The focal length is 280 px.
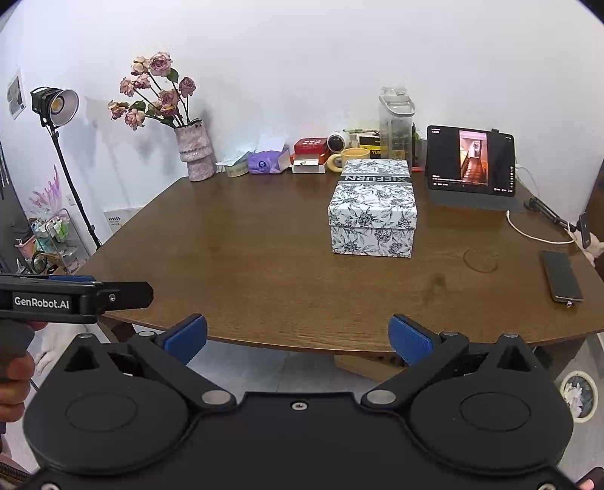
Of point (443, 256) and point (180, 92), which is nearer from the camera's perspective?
point (443, 256)

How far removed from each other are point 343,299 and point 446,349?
0.38m

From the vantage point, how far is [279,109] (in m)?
0.94

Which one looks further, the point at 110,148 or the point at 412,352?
the point at 110,148

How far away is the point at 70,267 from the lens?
6.087ft

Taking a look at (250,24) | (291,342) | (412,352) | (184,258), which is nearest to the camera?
(412,352)

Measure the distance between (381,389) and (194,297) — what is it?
0.49 meters

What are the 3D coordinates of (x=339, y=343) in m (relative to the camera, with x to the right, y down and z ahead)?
(0.079, 0.134, 0.379)

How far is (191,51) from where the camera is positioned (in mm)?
862

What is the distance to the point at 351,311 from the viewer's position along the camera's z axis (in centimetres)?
42.3

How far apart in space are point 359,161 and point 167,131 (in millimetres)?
904

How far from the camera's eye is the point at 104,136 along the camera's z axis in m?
1.21

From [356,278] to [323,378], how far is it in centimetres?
77.5

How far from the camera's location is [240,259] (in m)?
0.59

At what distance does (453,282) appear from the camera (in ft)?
1.39

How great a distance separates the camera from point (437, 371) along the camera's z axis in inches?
2.44

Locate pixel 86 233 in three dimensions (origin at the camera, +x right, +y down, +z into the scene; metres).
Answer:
(-1.471, -0.121, 1.722)

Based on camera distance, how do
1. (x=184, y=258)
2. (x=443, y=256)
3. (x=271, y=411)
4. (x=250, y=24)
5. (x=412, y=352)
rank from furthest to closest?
1. (x=250, y=24)
2. (x=184, y=258)
3. (x=443, y=256)
4. (x=412, y=352)
5. (x=271, y=411)

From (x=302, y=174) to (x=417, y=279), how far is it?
1.955 ft

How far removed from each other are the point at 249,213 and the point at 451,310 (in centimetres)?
55.1

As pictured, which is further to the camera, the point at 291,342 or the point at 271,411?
the point at 291,342

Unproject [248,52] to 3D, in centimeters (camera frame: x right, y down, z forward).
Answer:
(-12.8, -71.7, 83.3)

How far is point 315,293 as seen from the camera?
470mm
